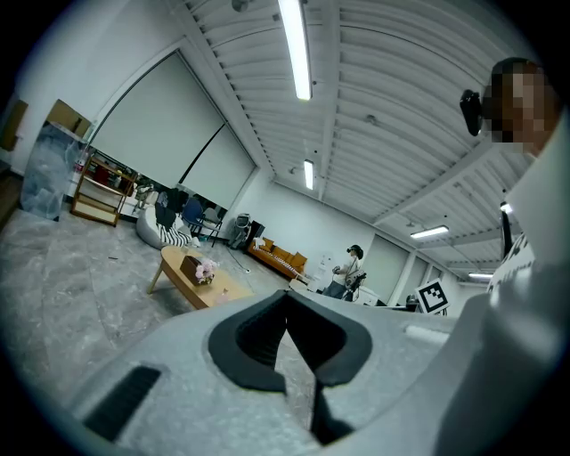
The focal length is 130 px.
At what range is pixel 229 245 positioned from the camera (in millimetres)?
3680

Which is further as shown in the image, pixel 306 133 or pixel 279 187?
pixel 279 187

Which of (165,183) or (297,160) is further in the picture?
(297,160)

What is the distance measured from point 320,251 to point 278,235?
4.862ft

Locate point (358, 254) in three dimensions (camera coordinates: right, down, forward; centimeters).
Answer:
(140.4, 59.6, 235.1)

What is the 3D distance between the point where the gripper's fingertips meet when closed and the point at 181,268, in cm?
103.3

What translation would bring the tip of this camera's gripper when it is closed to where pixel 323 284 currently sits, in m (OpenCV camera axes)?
(1.178, 1.845, 3.732)

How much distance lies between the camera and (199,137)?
208.6 cm

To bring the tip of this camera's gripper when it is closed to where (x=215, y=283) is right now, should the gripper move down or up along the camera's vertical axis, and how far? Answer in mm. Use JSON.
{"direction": "down", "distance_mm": 410}

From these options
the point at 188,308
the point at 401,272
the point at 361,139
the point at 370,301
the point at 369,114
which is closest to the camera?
the point at 188,308

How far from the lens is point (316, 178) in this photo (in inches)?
142.76

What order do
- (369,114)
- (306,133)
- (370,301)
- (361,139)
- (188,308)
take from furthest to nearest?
(370,301) → (306,133) → (361,139) → (369,114) → (188,308)

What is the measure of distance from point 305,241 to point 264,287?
88.26 inches

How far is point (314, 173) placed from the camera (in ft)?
11.095

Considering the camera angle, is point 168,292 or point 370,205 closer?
point 168,292

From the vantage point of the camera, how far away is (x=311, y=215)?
446.1 cm

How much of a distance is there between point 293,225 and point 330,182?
1.872m

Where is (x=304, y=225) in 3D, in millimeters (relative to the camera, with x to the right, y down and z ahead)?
(627, 81, 4428)

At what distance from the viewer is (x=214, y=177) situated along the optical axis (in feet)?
9.494

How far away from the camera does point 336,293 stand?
7.212 ft

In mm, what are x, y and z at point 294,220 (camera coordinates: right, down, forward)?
(306, -100, 4527)

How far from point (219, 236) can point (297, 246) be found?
7.995 feet

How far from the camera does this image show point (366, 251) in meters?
3.899

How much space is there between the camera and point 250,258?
3.789 meters

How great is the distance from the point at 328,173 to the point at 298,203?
68.16 inches

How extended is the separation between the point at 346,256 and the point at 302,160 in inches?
123.81

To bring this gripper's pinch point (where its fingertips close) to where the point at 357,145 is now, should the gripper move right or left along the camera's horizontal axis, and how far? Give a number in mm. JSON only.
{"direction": "right", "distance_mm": 1190}
